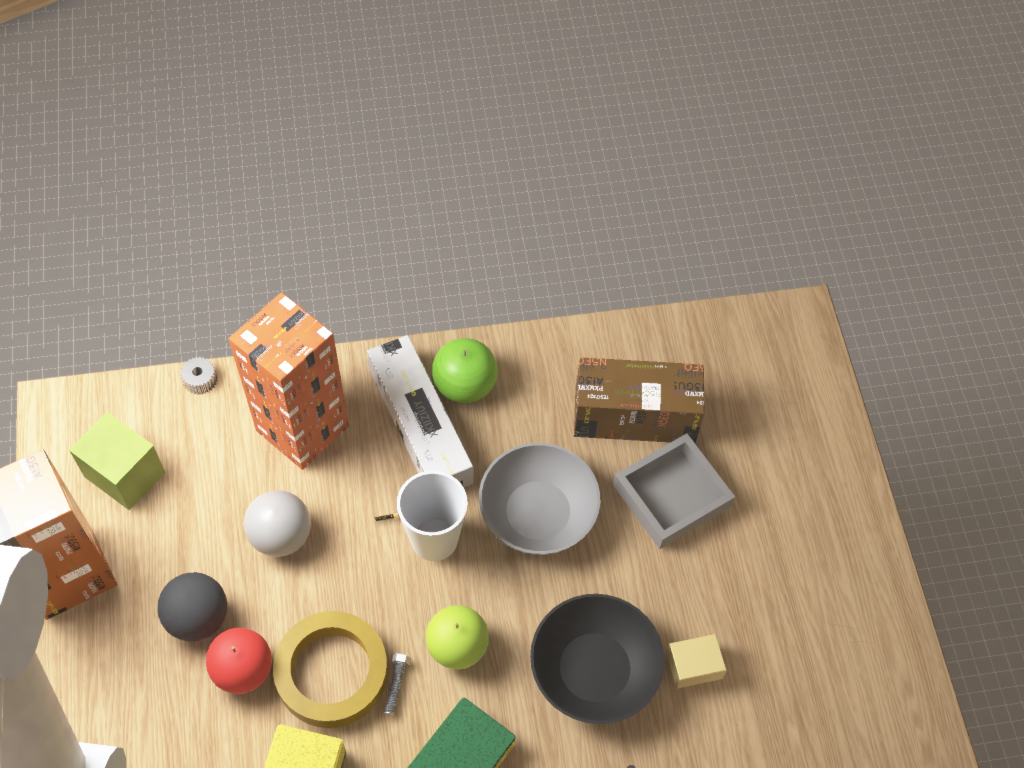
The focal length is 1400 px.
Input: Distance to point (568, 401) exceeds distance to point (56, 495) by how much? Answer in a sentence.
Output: The camera's distance to point (568, 401) is greater than its distance to point (56, 495) by 27 centimeters.
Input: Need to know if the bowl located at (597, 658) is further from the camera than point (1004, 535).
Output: no
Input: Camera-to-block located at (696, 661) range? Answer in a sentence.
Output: Looking through the camera, the block located at (696, 661) is about 135 centimeters away.
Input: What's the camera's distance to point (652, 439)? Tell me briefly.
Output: The camera's distance to point (652, 439) comes out to 149 centimeters.
